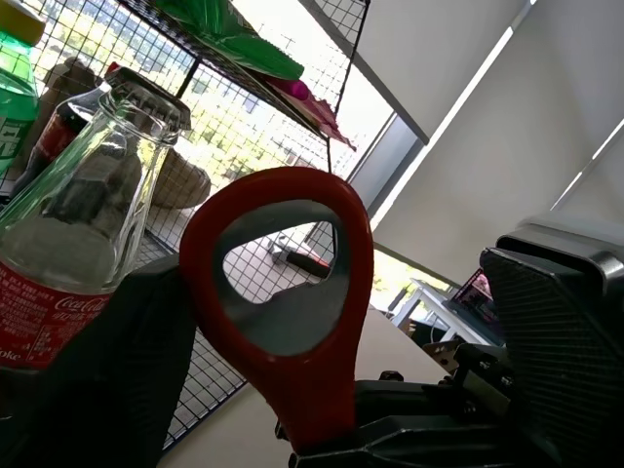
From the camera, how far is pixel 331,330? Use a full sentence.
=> Pixel 331,330 has a depth from the camera of 8.8 cm.
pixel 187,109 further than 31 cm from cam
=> nope
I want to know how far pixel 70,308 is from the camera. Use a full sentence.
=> Seen from the camera, pixel 70,308 lies at a depth of 13.9 cm.
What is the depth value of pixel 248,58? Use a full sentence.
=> The distance between the lens and pixel 248,58 is 18.1 cm.
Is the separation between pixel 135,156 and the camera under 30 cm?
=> yep
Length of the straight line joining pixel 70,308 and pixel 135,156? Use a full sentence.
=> Measured in 3D, the distance from pixel 70,308 to pixel 135,156 is 6.1 cm.
